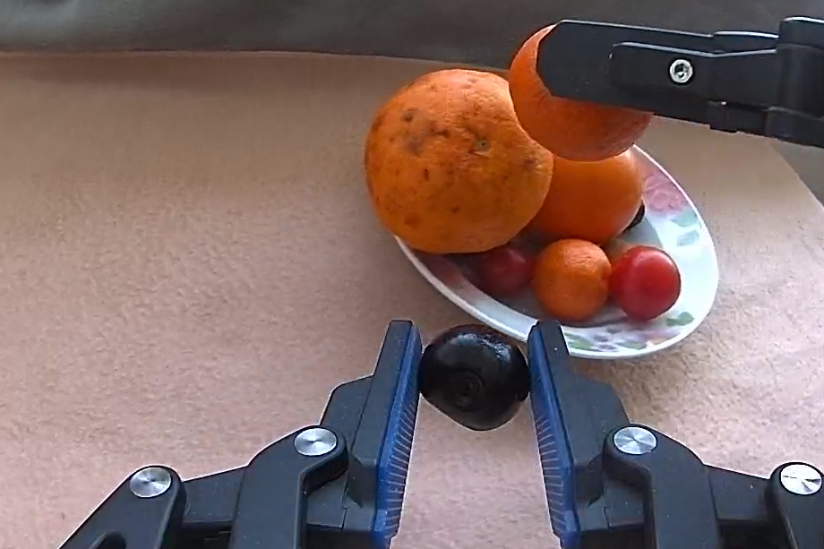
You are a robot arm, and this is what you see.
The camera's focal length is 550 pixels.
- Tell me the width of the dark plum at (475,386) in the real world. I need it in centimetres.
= 2.4
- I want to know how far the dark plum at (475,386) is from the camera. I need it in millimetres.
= 110
